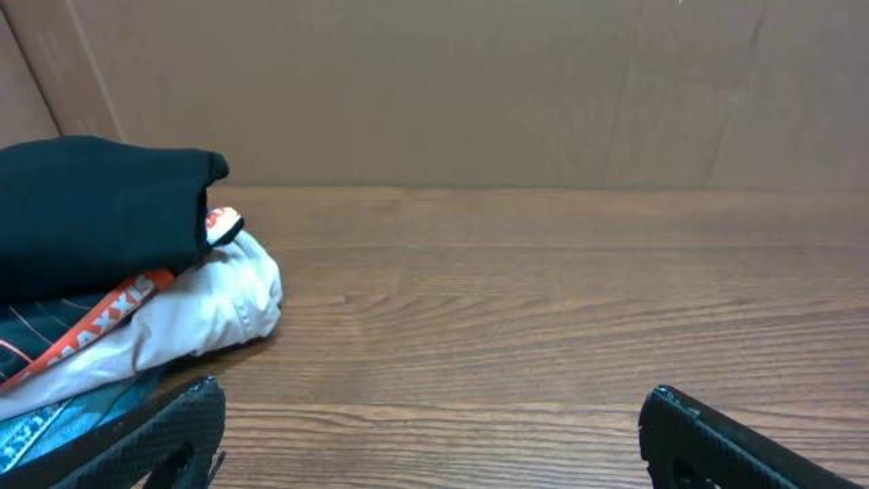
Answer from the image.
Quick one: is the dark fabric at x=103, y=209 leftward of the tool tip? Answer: yes
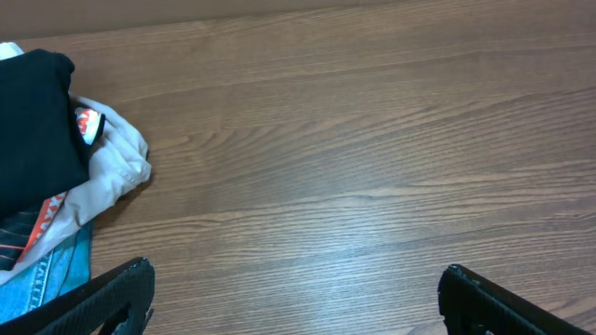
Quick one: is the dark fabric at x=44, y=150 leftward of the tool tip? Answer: yes
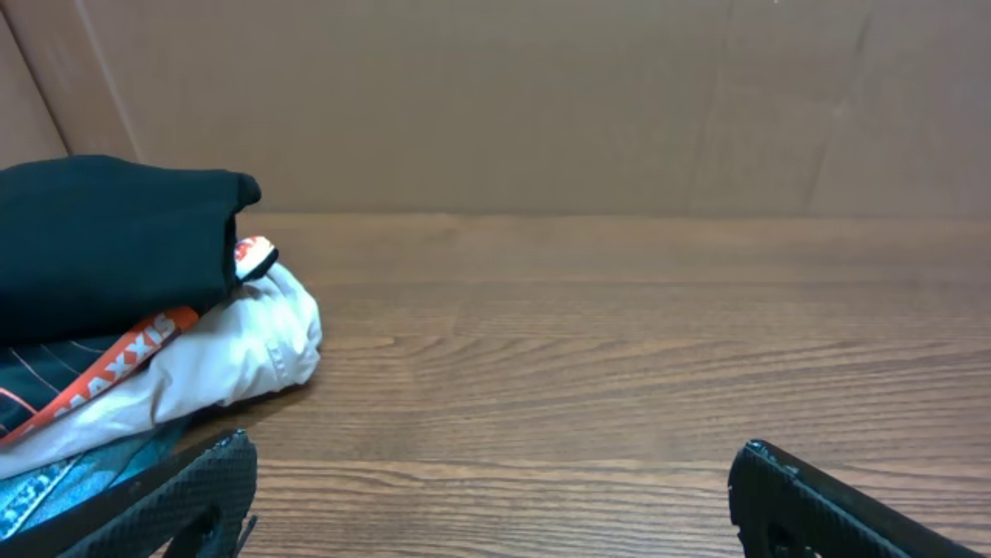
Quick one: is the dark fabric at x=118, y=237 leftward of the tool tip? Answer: yes
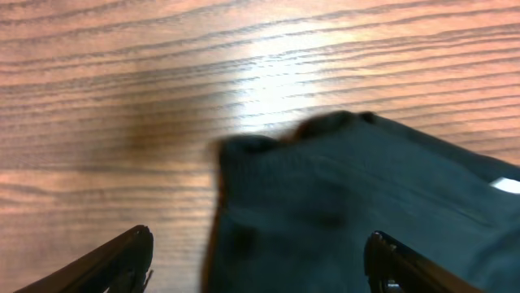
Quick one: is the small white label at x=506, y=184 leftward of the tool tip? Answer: no
